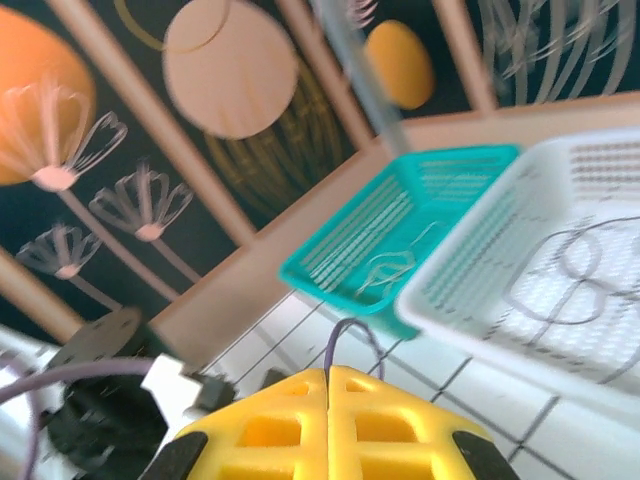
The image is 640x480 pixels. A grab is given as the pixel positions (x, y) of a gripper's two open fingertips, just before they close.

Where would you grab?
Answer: [[317, 372], [360, 341]]

